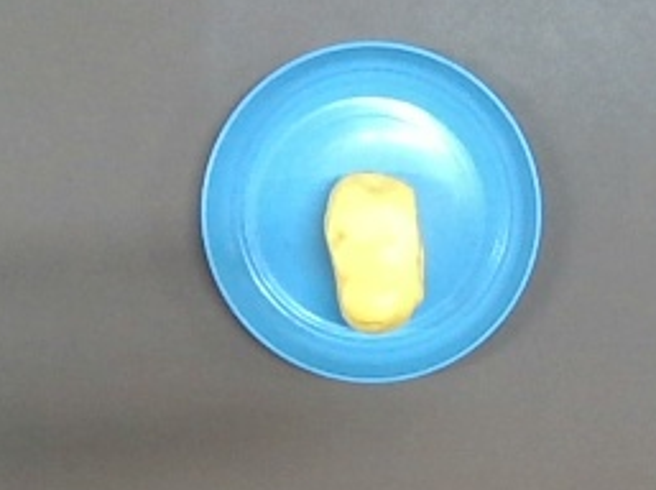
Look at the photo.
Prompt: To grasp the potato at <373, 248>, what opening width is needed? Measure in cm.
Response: It measures about 5.1 cm.

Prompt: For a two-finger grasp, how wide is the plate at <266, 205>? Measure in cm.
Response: It measures about 19.7 cm.

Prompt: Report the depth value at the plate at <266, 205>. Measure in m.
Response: 0.586 m or so.

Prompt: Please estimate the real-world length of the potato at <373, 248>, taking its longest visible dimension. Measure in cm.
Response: Somewhere around 8.7 cm.

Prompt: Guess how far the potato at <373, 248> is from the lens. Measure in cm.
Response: 54.7 cm.

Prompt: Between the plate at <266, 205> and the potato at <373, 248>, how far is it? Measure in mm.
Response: Just about 81 mm.

